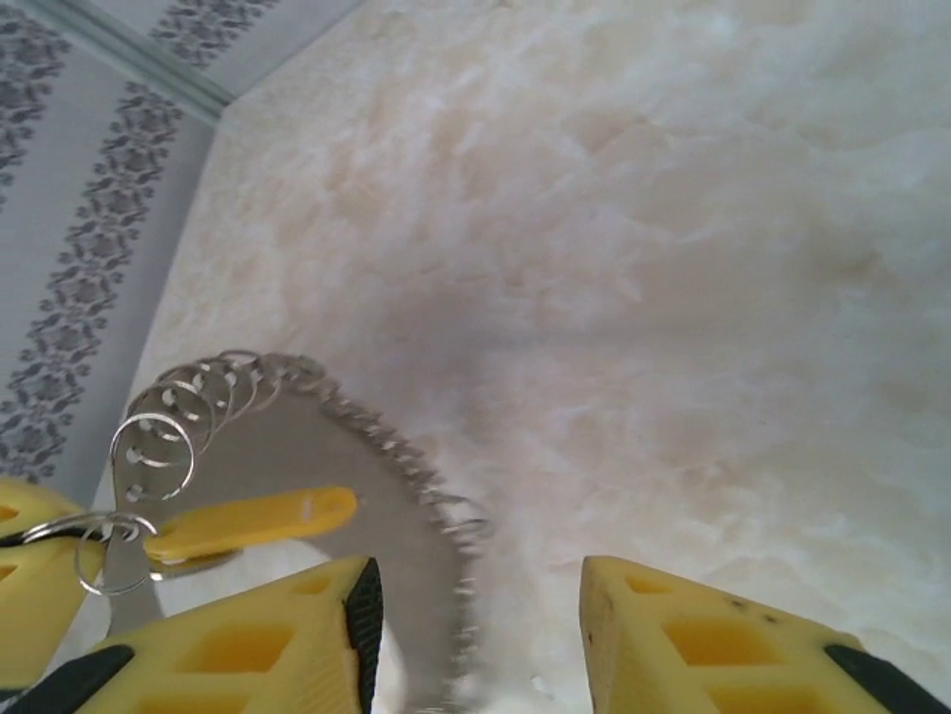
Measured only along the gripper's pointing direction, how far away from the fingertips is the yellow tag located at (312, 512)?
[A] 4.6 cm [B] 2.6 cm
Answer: [A] 4.6 cm
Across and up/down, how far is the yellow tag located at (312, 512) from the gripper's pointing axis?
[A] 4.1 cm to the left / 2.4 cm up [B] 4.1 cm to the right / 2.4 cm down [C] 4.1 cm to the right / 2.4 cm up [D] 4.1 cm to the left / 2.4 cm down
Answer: [D] 4.1 cm to the left / 2.4 cm down
